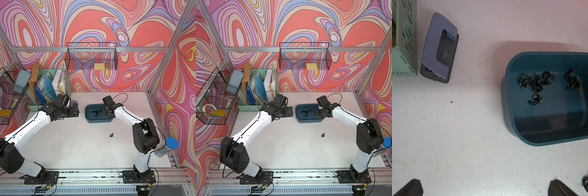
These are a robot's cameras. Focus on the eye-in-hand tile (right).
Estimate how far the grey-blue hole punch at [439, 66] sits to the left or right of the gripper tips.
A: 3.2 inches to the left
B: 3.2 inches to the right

A: 3.2 inches to the left

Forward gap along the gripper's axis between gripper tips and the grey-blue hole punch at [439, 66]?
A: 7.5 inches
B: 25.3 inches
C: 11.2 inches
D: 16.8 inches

A: 7.5 inches

